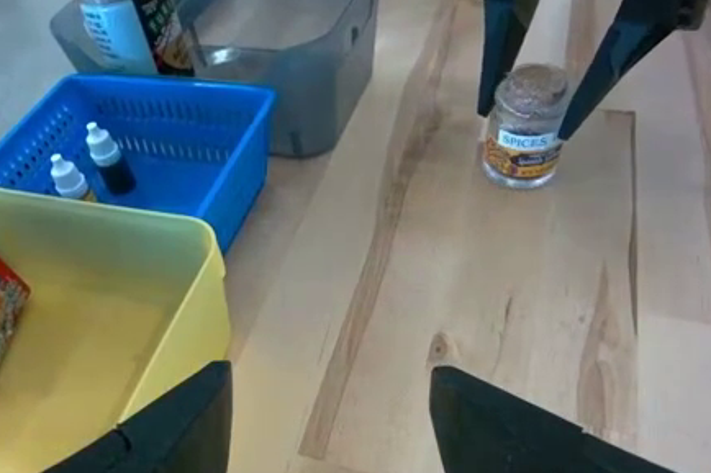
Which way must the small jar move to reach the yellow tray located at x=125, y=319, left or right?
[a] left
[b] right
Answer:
[a] left
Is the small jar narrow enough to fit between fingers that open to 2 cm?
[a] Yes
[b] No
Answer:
[b] No
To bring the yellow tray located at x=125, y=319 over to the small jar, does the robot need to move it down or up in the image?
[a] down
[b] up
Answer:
[b] up
